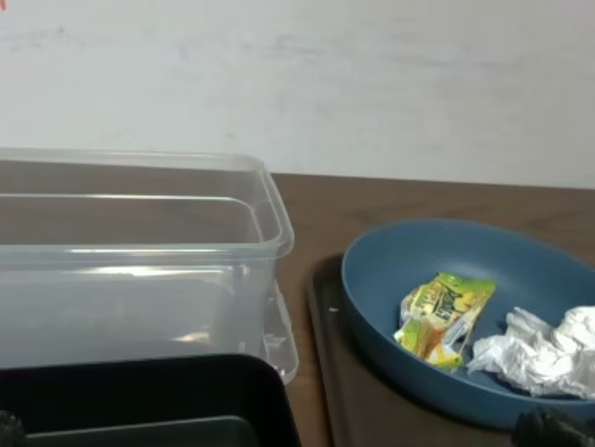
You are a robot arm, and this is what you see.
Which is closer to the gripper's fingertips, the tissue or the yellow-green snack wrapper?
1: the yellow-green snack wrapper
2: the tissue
2: the tissue
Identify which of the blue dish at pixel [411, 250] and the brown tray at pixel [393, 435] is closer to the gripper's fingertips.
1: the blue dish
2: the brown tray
2: the brown tray
